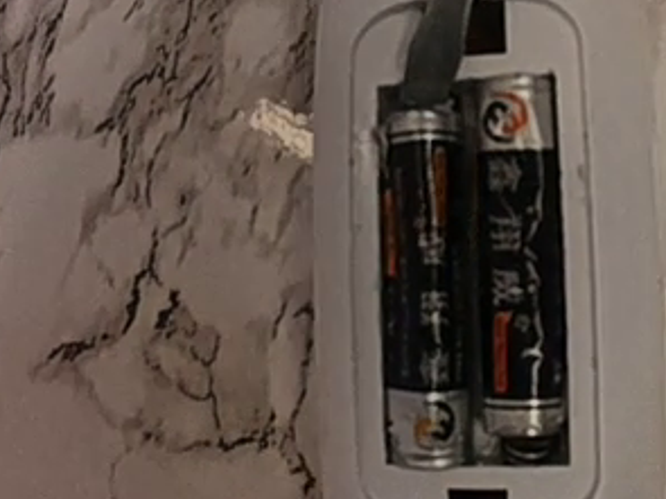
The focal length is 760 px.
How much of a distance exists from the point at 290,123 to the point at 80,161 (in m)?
0.04

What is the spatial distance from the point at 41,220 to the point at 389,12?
7.6 centimetres

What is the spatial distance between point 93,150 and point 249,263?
36 mm

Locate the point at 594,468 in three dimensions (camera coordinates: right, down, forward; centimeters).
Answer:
(2.8, 2.5, 7.9)

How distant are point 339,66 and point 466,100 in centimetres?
1.7

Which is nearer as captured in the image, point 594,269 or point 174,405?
point 594,269

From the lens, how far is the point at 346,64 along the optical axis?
91 mm

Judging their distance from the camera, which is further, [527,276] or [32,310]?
[32,310]

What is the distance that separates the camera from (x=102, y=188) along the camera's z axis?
0.13 metres

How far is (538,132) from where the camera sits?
0.08m

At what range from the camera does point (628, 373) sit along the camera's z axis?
8.0cm

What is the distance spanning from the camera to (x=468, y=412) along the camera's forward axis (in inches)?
3.29

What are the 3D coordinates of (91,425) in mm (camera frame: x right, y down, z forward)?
(-42, 30, 125)

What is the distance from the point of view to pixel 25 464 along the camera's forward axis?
12.9cm

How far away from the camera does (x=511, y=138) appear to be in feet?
0.27

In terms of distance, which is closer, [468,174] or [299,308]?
[468,174]

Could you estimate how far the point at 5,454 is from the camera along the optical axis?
0.13 meters

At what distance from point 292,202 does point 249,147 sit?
11 mm

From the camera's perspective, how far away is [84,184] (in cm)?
12.8

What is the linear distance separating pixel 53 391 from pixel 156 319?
0.085 feet

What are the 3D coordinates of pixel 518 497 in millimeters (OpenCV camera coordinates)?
(20, 28, 81)
